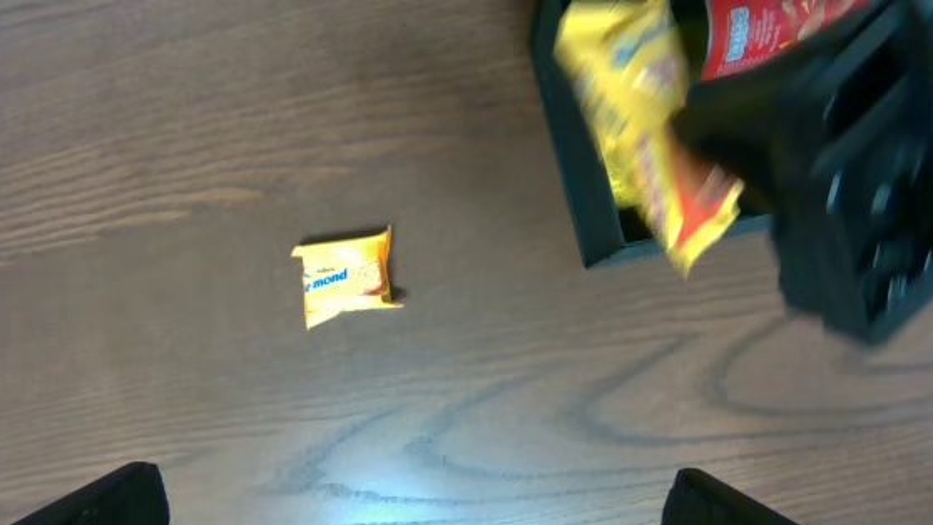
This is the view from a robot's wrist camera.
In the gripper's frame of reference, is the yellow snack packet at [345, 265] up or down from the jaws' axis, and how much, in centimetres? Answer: down 7.4
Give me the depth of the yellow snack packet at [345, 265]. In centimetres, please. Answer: 38.4
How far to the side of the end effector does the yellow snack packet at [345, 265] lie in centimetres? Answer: left 4.6
